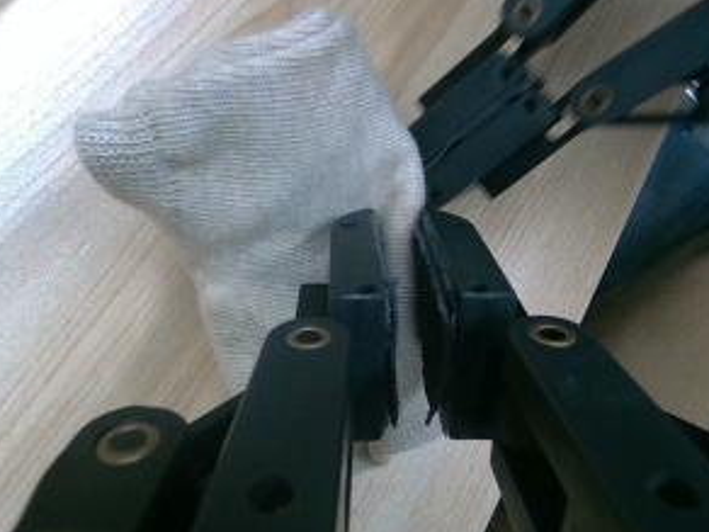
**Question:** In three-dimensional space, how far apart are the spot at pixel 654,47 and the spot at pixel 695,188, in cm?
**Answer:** approx. 21.0 centimeters

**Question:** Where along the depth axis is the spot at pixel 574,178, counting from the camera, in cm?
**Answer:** approx. 16.3 centimeters

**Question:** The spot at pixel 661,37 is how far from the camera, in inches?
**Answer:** approx. 3.6 inches

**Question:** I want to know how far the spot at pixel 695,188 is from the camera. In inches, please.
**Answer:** approx. 10.4 inches

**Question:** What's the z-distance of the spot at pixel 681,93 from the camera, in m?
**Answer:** approx. 0.099 meters

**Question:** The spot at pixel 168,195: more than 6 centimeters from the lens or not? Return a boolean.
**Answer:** true

